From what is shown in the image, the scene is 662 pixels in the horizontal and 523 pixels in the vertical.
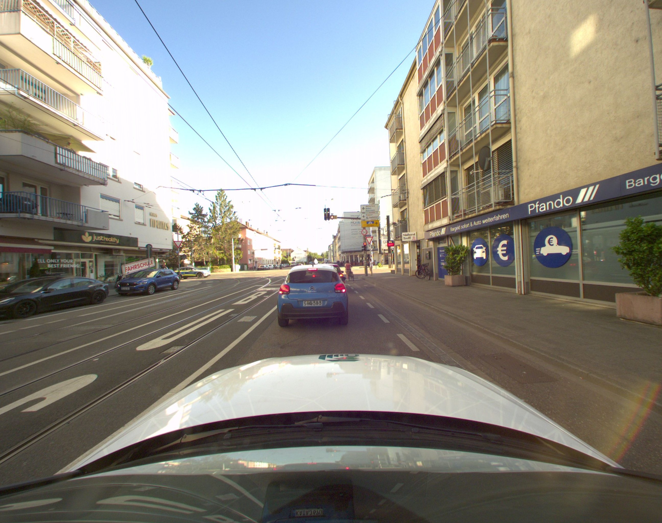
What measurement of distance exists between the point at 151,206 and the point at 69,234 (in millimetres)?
7661

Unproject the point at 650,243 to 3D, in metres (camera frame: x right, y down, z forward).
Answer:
(5.58, -0.29, 4.39)

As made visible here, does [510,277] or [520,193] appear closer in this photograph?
[520,193]

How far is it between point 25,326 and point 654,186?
15.9 metres

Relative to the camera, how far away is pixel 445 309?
682 cm

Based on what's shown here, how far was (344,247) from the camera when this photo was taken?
74.3 meters

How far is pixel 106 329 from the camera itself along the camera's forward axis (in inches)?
251

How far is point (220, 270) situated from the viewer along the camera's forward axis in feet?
192

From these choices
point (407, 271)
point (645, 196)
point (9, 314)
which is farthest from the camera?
point (407, 271)

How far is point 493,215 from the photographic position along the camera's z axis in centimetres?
881

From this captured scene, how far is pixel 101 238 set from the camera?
1654 centimetres

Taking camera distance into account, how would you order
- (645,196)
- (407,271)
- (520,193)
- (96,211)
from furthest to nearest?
(407,271)
(96,211)
(520,193)
(645,196)

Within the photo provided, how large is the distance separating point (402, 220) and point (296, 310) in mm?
15403

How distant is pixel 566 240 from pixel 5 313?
18.1 meters

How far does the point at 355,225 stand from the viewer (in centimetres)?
7429

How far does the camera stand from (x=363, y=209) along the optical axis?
23.3 m

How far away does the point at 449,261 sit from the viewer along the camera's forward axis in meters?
11.4

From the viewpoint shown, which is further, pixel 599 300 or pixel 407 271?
pixel 407 271

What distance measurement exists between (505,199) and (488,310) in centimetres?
444

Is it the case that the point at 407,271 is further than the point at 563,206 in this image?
Yes

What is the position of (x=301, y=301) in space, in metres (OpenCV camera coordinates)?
(-0.76, 0.90, 5.50)

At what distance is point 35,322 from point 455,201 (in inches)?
630

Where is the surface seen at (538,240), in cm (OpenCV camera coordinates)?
(630, -61, 772)
